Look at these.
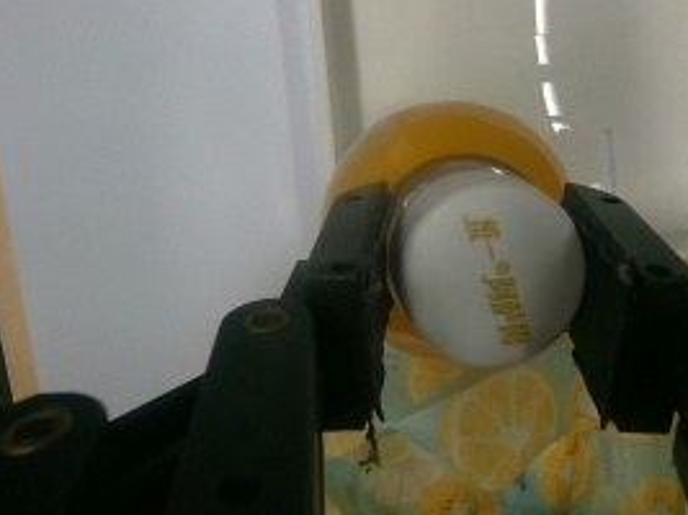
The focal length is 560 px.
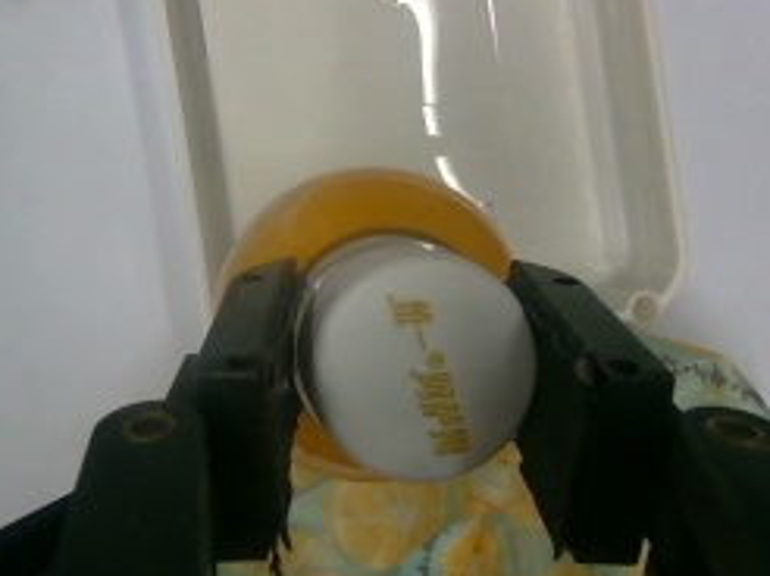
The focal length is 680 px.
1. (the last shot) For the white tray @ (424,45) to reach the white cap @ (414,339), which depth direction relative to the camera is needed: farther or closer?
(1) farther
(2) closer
2
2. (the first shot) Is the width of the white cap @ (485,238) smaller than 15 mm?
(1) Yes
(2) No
2
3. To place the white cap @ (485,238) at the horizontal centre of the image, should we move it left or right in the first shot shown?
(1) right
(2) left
2
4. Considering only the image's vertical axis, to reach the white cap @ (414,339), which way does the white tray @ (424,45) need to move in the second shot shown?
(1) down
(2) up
1
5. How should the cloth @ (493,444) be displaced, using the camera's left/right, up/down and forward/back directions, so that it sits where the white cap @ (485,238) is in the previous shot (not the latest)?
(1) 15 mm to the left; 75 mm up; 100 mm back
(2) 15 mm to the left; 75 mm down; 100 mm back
1
